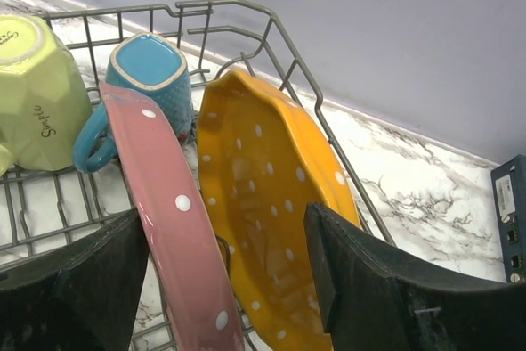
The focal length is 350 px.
(1) Would the yellow plate seen at x=268, y=161 be too far away for the gripper fingertips to reach if they can move at most 49 millimetres in a straight line?
Solution: Yes
(2) In comparison to the yellow plate seen at x=268, y=161, how is the pink plate seen at x=190, y=268 placed relative to the camera: farther or closer?
Solution: Closer
(3) In the camera image, which side of the pink plate seen at x=190, y=268 is the hand on: right or left?
Solution: Right
